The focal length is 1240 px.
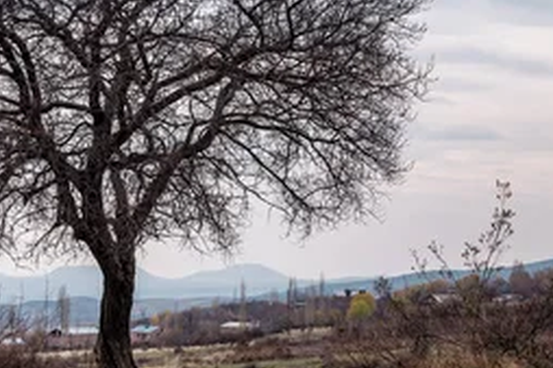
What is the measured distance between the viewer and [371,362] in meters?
25.5

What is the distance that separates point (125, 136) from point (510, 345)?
813 centimetres

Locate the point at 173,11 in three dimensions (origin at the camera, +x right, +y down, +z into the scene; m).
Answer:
(-1.68, -2.80, 20.27)

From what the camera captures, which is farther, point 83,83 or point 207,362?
point 207,362

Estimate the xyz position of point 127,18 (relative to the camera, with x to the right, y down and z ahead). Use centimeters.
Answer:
(-237, -263, 1985)

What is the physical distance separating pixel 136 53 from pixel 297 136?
300cm

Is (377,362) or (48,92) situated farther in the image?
(377,362)

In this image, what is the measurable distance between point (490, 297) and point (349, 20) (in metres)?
7.56

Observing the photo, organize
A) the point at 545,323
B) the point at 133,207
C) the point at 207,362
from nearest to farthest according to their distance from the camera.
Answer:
the point at 133,207
the point at 545,323
the point at 207,362

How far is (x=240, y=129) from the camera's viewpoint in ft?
68.4

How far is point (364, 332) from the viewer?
29652mm

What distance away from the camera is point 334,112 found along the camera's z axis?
67.5ft

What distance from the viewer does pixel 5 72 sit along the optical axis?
2035 cm

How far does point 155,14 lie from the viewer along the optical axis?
2021 cm

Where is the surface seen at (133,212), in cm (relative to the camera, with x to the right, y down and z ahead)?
(-221, 44, 1932)

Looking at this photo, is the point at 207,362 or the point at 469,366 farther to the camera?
the point at 207,362

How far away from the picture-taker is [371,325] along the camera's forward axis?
103ft

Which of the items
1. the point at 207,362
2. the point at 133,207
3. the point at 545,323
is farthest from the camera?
the point at 207,362

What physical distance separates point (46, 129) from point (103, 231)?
1851 mm

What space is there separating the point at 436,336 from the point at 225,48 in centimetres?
747

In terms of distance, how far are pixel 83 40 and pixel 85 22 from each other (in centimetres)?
28

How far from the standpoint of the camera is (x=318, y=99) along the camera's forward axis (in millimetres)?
20375

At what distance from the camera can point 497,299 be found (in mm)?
25293
